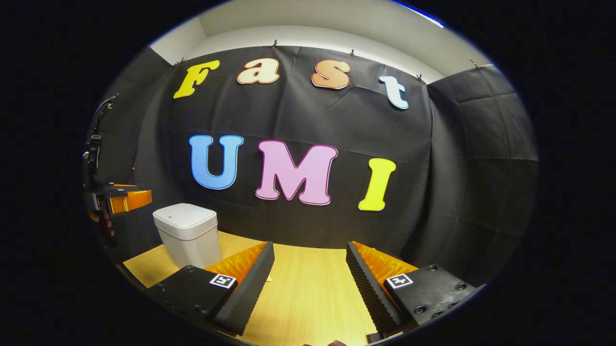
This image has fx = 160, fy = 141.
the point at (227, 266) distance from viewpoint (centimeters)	9
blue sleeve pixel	Not in this picture.
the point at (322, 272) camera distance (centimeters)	63
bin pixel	(187, 232)
